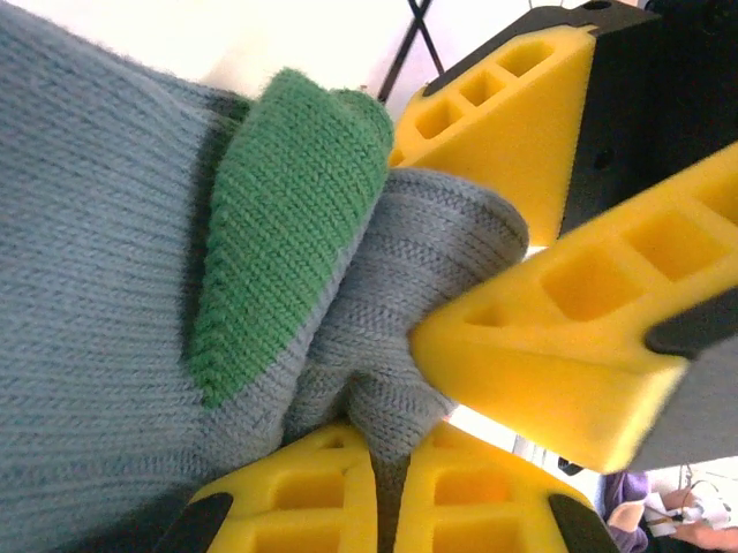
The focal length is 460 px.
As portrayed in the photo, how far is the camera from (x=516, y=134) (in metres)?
0.103

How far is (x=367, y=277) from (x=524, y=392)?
1.24 inches

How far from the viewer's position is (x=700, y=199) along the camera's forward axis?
6.5 cm

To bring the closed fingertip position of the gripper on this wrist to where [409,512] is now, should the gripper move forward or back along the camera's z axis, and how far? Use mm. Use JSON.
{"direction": "back", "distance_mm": 34}

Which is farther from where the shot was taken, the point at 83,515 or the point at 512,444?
the point at 512,444

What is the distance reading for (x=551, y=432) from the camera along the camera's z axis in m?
0.075

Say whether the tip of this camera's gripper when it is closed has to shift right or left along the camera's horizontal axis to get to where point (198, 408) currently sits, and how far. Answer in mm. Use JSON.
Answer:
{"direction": "left", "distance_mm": 27}

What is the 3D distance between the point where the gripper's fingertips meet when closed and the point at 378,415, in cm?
1.9

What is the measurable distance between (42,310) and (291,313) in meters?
0.032

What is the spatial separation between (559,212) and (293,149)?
3.40 inches

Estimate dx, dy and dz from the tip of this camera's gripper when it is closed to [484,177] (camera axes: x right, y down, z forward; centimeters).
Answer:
(2.7, -5.8, 1.5)

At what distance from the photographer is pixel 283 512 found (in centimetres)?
6.0

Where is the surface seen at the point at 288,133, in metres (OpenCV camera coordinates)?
(-0.011, -0.021, 0.066)

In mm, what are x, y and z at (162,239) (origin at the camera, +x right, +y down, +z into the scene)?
(-29, -6, 65)

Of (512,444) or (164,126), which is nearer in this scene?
(164,126)

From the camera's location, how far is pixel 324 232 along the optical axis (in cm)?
7.0

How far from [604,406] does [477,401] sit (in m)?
0.021

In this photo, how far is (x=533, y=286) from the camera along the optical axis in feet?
0.227

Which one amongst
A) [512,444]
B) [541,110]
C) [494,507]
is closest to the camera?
[494,507]

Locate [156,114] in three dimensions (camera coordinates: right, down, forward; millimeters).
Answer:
(-28, -22, 61)

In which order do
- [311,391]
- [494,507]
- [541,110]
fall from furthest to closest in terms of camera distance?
[541,110] > [311,391] > [494,507]

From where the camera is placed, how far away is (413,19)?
0.133m

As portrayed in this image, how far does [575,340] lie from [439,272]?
0.025m

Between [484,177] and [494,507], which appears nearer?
[494,507]

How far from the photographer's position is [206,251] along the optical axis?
0.070m

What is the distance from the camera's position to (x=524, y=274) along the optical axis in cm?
7.1

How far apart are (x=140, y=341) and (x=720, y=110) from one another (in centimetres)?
12.0
